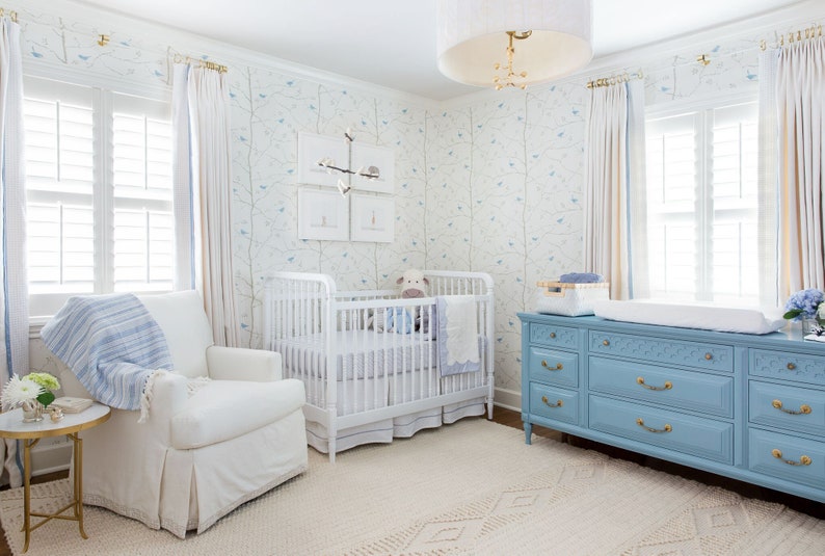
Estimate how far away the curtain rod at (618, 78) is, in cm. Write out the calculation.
Edge pixels: (586, 85), (643, 74)
Real size: about 36.8 cm
Size in pixels = sqrt((643 - 586)^2 + (85 - 74)^2) = 58 px
Focal length: about 540 px
Depth = focal length * real size / size in pixels = 540 * 36.8 / 58 = 342.6 cm
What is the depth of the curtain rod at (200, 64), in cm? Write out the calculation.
Edge pixels: (173, 57), (228, 70)
Real size: about 33.5 cm
Size in pixels = sqrt((228 - 173)^2 + (70 - 57)^2) = 57 px
Depth = focal length * real size / size in pixels = 540 * 33.5 / 57 = 317.4 cm
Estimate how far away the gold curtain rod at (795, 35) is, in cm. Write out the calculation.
Edge pixels: (759, 45), (822, 29)
Real size: about 32.9 cm
Size in pixels = sqrt((822 - 759)^2 + (45 - 29)^2) = 65 px
Depth = focal length * real size / size in pixels = 540 * 32.9 / 65 = 273.3 cm
